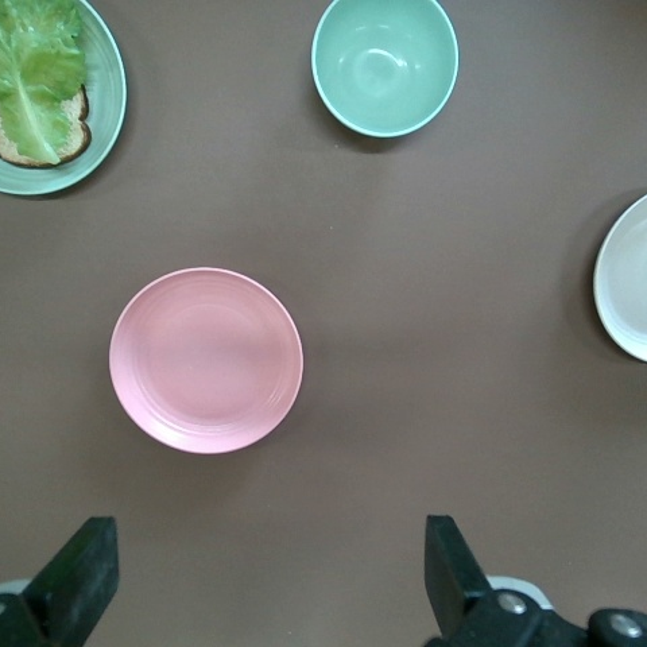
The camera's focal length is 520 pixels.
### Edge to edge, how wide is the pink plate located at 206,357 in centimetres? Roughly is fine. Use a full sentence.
The span of the pink plate located at 206,357 from edge to edge is 20 cm.

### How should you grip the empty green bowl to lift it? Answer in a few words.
Gently pinch its rim.

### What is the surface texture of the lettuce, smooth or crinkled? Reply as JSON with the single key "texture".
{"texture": "crinkled"}

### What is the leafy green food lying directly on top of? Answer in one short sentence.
It is lying on a slice of bread.

